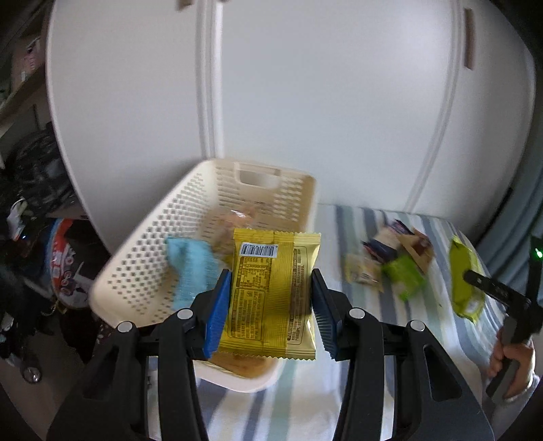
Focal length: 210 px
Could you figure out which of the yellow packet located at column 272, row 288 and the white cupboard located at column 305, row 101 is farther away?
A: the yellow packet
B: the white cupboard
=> B
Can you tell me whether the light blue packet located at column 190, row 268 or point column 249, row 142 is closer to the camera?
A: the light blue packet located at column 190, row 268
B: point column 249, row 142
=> A
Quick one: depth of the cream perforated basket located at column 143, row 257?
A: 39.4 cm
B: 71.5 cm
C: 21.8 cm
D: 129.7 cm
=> C
